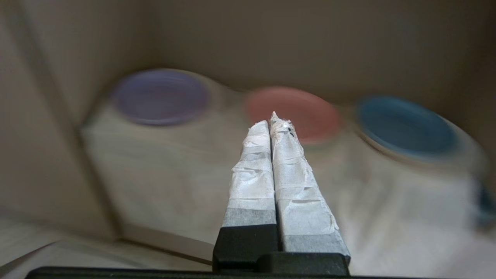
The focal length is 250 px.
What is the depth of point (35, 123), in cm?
45.5
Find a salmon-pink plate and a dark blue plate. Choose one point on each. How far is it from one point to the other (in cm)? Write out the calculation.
Salmon-pink plate: at (298, 107), depth ≈ 56.9 cm
Dark blue plate: at (400, 124), depth ≈ 53.2 cm
Difference across the image ≈ 21.5 cm
Depth difference = 56.9 - 53.2 = 3.7 cm
Straight-line distance = √(difference across the image² + depth difference²) = √(21.5² + 3.7²) = 21.8 cm
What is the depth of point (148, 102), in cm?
54.3
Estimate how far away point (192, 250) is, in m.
0.699
